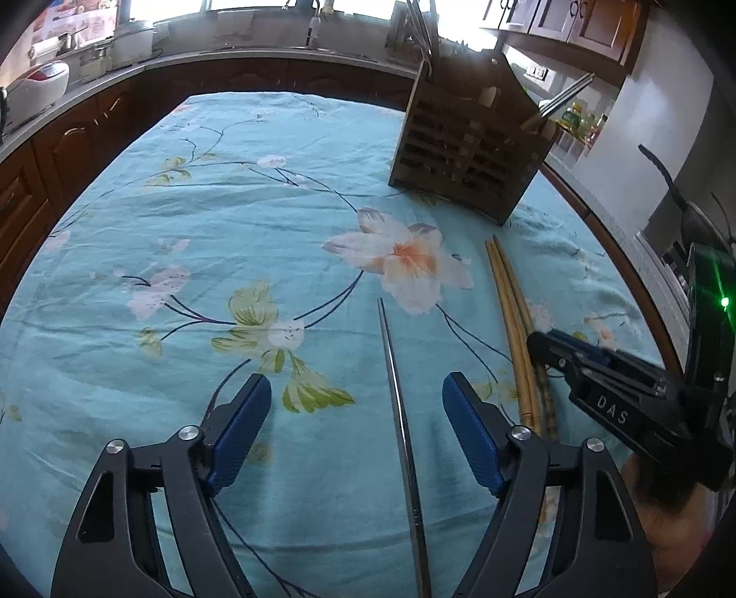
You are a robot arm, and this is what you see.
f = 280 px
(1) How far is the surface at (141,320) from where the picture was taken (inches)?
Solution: 5.1
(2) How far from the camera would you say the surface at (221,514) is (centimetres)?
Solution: 8.7
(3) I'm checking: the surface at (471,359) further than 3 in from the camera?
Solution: yes
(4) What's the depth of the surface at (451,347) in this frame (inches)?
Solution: 6.6
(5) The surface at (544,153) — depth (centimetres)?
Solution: 20.6
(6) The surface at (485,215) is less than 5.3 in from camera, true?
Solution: no
